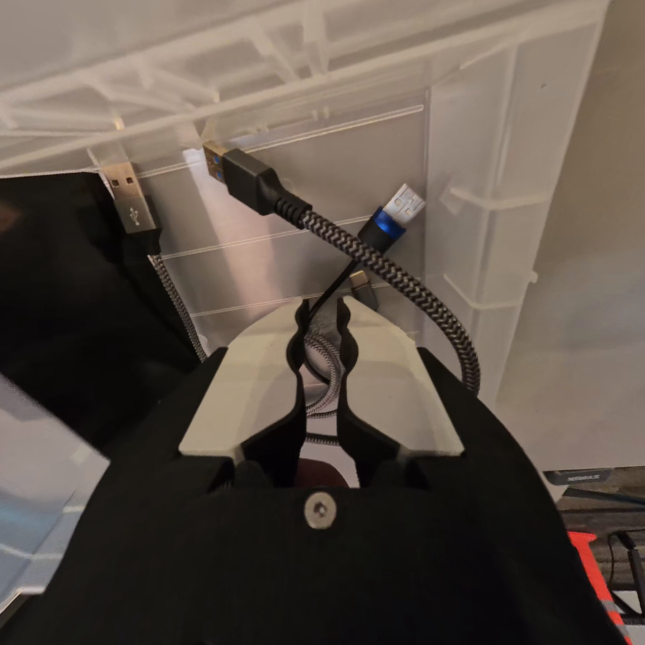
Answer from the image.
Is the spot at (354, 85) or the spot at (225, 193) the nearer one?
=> The spot at (354, 85).
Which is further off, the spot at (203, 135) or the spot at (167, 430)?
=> The spot at (203, 135).
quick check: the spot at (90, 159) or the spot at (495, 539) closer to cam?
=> The spot at (495, 539).
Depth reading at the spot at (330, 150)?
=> ~10.6cm.
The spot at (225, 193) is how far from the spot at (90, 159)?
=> ~4.9cm.
